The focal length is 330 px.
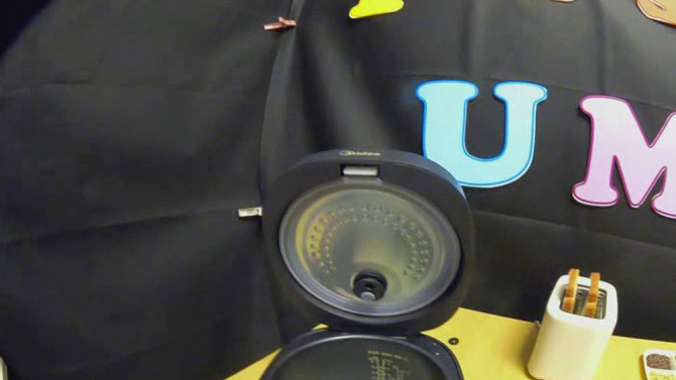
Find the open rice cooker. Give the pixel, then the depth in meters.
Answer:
(366,377), 0.378 meters

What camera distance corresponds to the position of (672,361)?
0.281 metres

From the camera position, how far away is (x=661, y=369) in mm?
277

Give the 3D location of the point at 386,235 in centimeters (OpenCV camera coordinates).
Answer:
(5.3, 5.6, 34.4)

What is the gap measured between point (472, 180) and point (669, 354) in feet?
2.242

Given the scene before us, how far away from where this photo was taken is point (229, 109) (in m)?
0.960

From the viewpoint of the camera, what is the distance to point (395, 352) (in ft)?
1.172

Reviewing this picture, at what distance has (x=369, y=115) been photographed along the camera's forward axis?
0.938 m

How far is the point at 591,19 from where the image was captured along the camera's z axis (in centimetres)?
53.5

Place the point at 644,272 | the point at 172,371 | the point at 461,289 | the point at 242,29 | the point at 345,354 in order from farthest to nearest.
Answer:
1. the point at 242,29
2. the point at 172,371
3. the point at 644,272
4. the point at 345,354
5. the point at 461,289

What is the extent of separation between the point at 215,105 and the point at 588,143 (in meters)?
1.019

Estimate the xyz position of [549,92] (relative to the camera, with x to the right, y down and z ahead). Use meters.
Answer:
(0.486, -0.302, 0.639)

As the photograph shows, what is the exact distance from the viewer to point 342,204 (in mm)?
338

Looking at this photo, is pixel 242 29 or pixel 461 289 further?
pixel 242 29

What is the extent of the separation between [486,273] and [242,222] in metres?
0.763

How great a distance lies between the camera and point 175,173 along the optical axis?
82.9 centimetres

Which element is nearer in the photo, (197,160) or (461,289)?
(461,289)

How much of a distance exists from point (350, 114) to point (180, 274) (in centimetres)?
72.1
